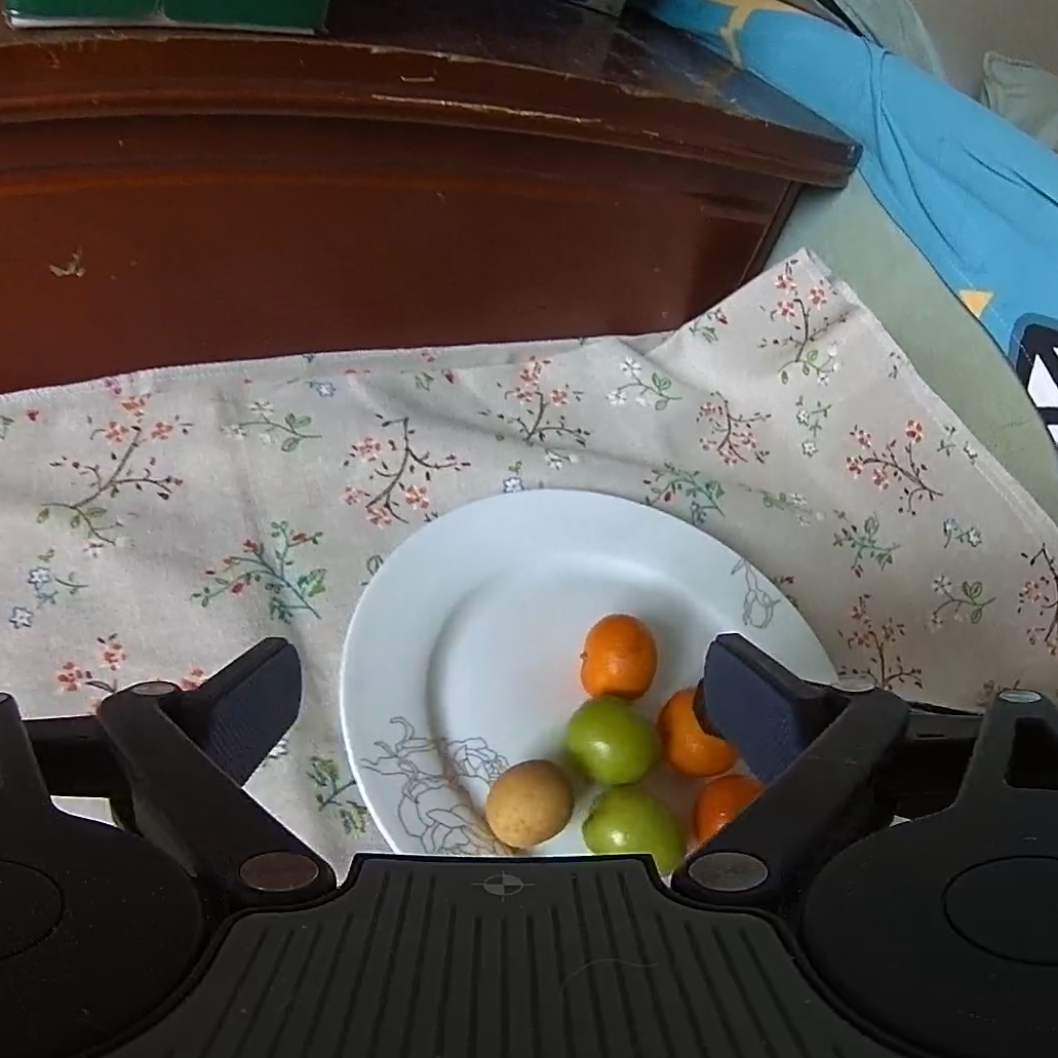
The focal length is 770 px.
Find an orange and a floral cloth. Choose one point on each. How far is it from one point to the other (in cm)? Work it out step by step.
Orange: pixel (620, 651), depth ≈ 26.2 cm
Floral cloth: pixel (55, 549), depth ≈ 25.3 cm
Gap across the image ≈ 21.3 cm
Depth gap = 26.2 − 25.3 = 0.9 cm
Total distance = √(gap across the image² + depth gap²) = √(21.3² + 0.9²) = 21.3 cm
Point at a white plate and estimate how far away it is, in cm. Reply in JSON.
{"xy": [466, 627], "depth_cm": 28.2}
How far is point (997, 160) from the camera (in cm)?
30.9
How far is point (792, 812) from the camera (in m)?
0.068
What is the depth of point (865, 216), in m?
0.393
